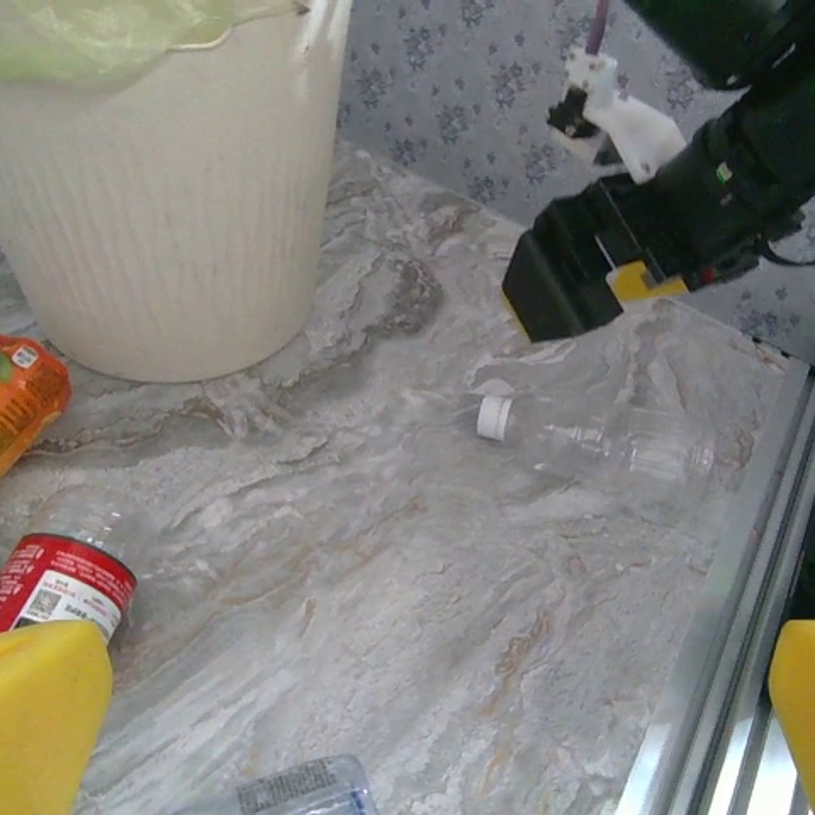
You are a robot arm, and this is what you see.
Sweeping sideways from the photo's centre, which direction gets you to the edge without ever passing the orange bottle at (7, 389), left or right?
Right
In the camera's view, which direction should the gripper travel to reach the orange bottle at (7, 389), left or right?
Left
